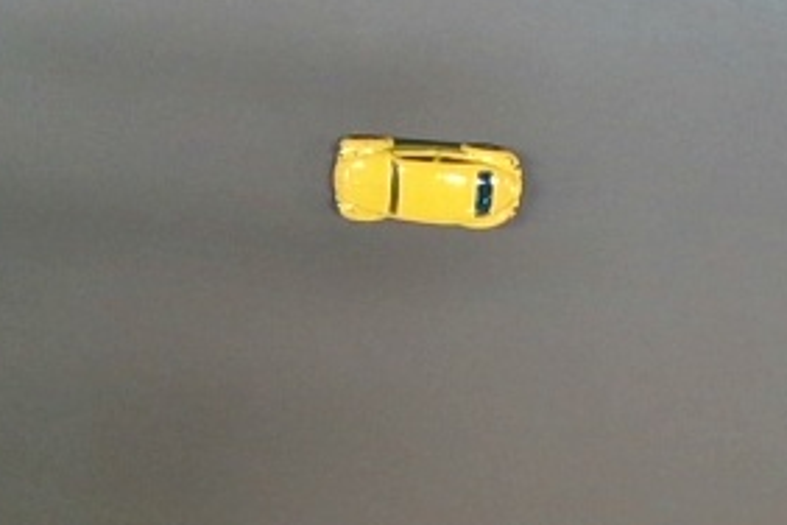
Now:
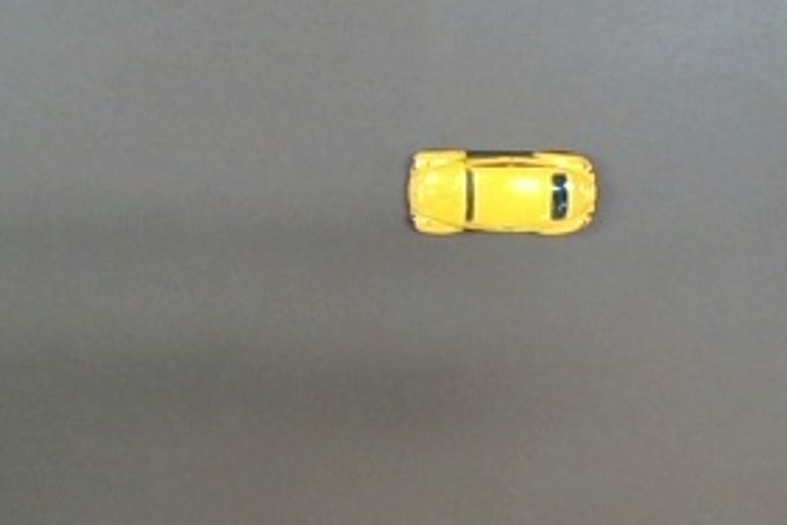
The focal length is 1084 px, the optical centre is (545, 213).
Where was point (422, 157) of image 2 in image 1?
[349, 144]
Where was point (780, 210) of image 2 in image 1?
[704, 213]
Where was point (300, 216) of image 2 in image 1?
[224, 193]
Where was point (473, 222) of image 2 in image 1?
[397, 212]
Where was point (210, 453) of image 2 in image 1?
[129, 420]
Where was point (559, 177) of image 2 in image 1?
[485, 173]
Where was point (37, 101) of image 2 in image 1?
out of view
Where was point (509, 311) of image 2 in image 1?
[431, 297]
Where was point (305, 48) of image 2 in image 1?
[234, 24]
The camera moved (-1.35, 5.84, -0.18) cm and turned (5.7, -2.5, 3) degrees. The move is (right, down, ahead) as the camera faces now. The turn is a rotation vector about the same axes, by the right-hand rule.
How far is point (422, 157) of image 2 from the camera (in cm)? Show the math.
In image 1: (349, 144)
Lens distortion: small
With the camera's turn undone = (349, 144) rotated by (-5.7, 2.5, -3) degrees = (397, 261)
Parallax in y = 261 − 157 = 104 px
Pixels from centre = 261 − 213 = 48 px
Depth = (focal length × move down − pixels from centre × move ahead) ÷ parallax = (1084 × 5.84 − 48 × (-0.18)) ÷ 104 = (6330.56 − (-8.64)) ÷ 104 = 6339.2 ÷ 104 = 61.0 cm
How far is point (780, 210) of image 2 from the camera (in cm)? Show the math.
In image 1: (704, 213)
Lens distortion: small
With the camera's turn undone = (704, 213) rotated by (-5.7, 2.5, -3) degrees = (756, 312)
Parallax in y = 312 − 210 = 102 px
Pixels from centre = 312 − 213 = 99 px
Depth = (focal length × move down − pixels from centre × move ahead) ÷ parallax = (1084 × 5.84 − 99 × (-0.18)) ÷ 102 = (6330.56 − (-17.82)) ÷ 102 = 6348.38 ÷ 102 = 62.2 cm
